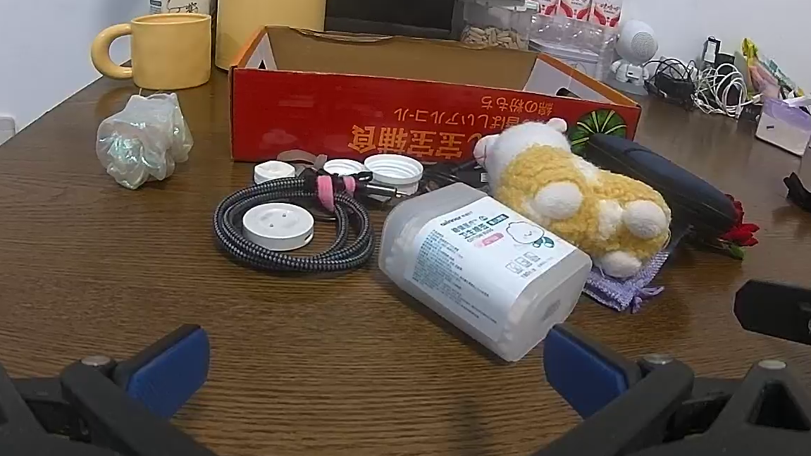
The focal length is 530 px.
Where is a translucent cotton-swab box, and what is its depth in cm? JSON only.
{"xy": [480, 268], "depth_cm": 21.6}
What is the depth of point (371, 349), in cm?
22.2
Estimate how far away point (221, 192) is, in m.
0.339
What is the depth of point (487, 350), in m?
0.228
